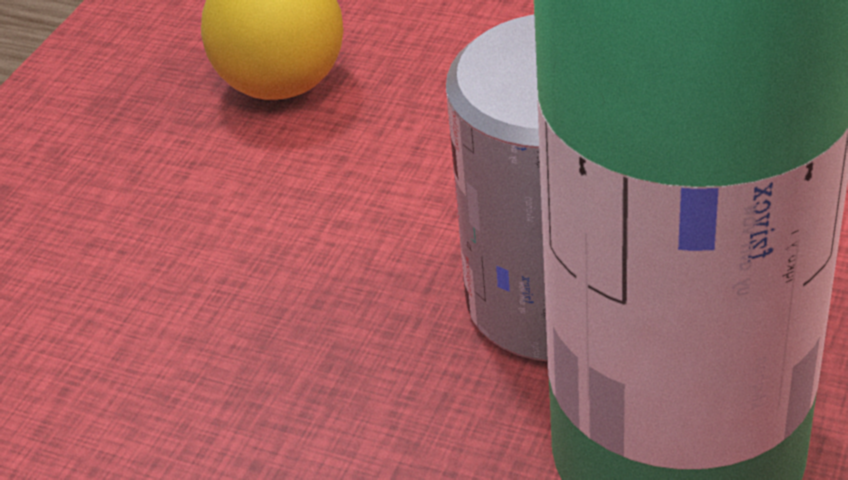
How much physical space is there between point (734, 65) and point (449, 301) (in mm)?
241

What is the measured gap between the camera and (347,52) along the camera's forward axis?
2.308ft

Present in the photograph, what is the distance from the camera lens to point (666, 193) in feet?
1.250

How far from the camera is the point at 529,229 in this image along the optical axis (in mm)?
498

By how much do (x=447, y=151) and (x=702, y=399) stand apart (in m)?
0.237

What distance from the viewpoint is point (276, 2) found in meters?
0.635

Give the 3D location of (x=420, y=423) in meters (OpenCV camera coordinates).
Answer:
(-0.001, 0.066, 0.530)

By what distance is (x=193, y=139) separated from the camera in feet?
2.178

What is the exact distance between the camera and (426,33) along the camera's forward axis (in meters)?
0.710

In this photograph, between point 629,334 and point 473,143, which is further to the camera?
point 473,143

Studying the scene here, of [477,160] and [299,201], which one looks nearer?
[477,160]

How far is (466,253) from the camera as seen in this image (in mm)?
535

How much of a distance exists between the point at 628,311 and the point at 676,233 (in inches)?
1.40

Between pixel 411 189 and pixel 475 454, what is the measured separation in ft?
0.483

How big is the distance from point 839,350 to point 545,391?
10.9 centimetres

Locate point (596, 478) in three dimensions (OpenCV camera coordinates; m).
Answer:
(0.056, 0.078, 0.478)

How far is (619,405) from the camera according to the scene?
44.5 cm

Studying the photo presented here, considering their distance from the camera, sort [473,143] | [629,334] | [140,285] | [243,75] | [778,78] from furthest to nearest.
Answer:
[243,75] → [140,285] → [473,143] → [629,334] → [778,78]

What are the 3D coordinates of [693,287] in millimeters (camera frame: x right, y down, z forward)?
(74, 13, 402)

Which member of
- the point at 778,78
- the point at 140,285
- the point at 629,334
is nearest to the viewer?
the point at 778,78

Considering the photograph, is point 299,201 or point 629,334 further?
point 299,201

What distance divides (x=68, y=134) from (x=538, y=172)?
11.05 inches

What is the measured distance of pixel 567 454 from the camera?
489 millimetres
